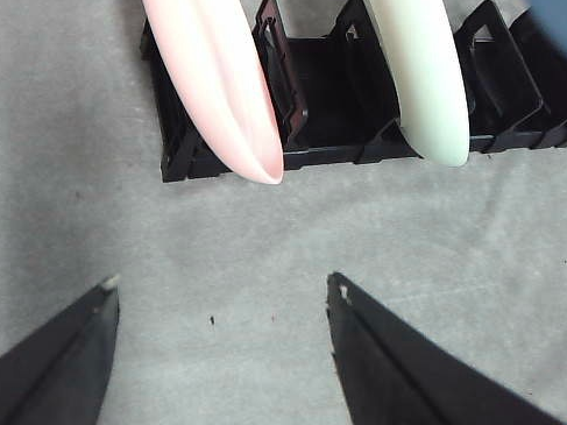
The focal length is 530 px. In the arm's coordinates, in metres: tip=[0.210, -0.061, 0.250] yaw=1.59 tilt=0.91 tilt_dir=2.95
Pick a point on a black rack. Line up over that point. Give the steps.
Black rack: pixel (330, 85)
Where the gripper would land: (130, 402)
Error right in the image ≈ 0.146 m
Error up in the image ≈ 0.245 m
Image right, in the arm's axes = (cos(yaw), sin(yaw)) = (cos(1.59), sin(1.59)) = (-0.019, 1.000)
Image up, in the arm's axes = (-sin(yaw), cos(yaw)) = (-1.000, -0.019)
Move = error right × image right + error up × image up = 0.146 × (-0.019, 1.000) + 0.245 × (-1.000, -0.019) = (-0.248, 0.141) m
Goal = tip + move = (0.210, -0.061) + (-0.248, 0.141) = (-0.038, 0.080) m
Distance to move = √((-0.248)² + 0.141²) = 0.285 m
Already lined up (within 0.02 m)? 0.285 ≥ 0.02, so no
